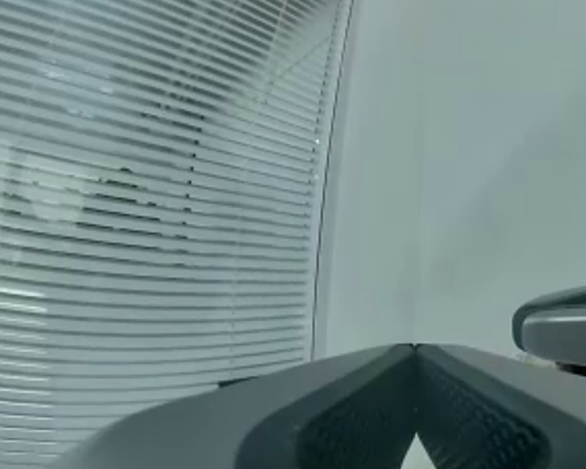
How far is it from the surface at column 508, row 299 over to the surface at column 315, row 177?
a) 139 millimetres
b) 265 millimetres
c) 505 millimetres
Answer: c
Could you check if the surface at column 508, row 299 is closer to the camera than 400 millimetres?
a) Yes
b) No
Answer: b
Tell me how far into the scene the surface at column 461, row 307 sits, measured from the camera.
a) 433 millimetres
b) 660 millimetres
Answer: b
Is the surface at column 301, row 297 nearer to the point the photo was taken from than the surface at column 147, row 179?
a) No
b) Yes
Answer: a
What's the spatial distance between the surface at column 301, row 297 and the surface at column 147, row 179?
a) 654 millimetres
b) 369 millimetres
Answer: b
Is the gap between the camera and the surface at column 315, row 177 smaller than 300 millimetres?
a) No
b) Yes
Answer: a
